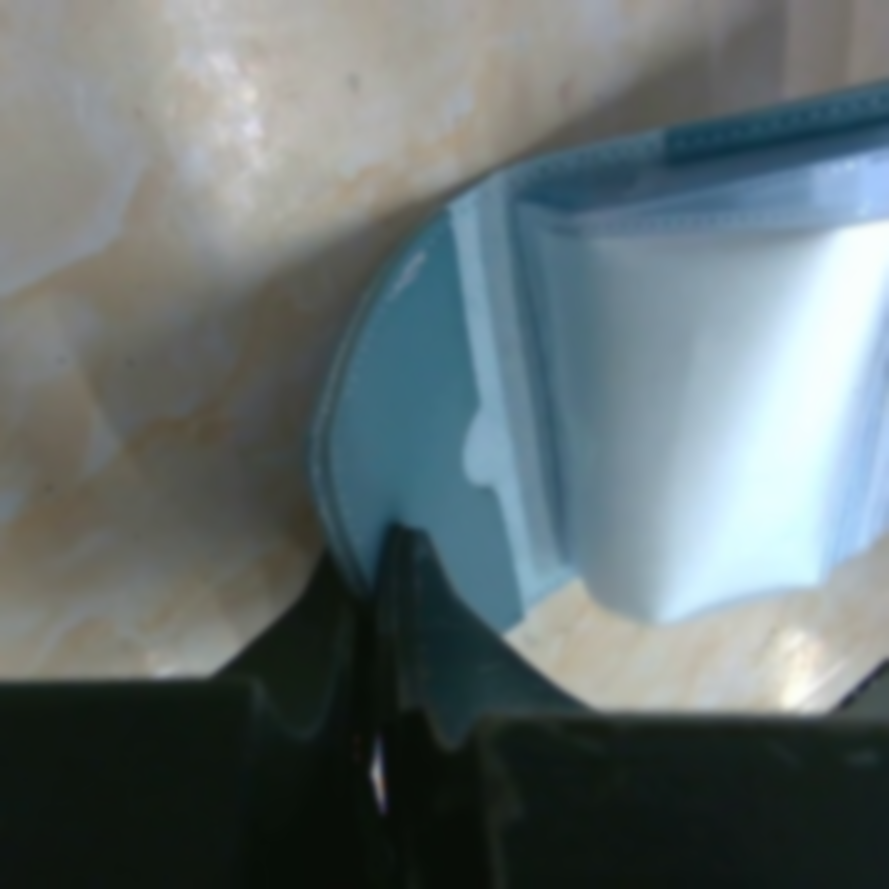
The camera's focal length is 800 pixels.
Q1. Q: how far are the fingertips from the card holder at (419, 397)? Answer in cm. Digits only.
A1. 3.0

